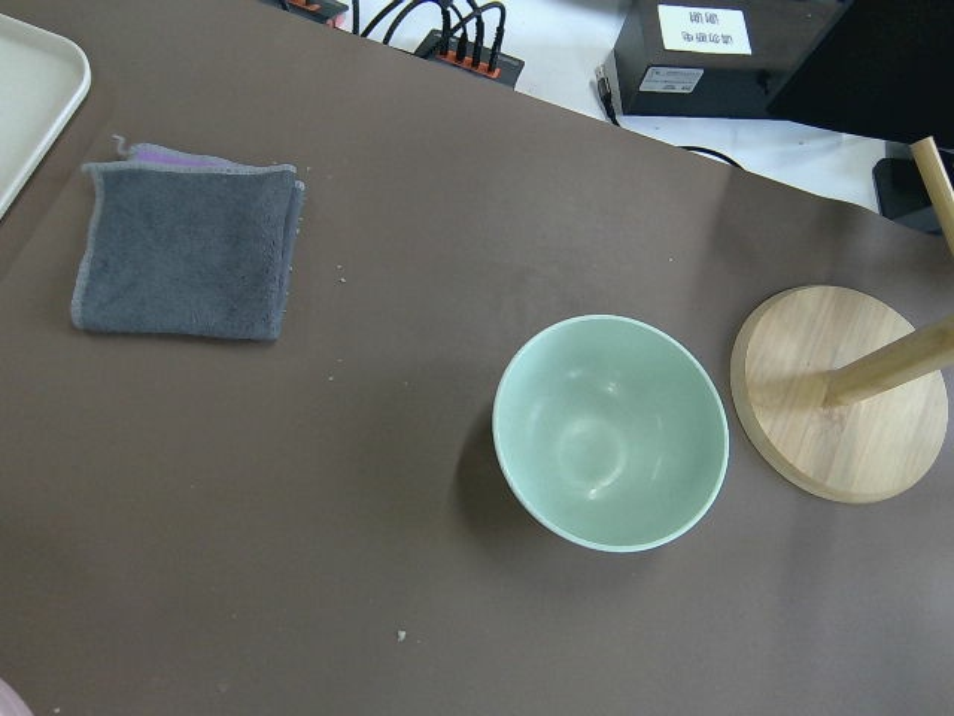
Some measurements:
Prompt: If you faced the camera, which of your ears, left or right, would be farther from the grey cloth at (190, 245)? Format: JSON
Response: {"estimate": "left"}

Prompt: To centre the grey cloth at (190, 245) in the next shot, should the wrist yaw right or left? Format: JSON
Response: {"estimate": "left"}

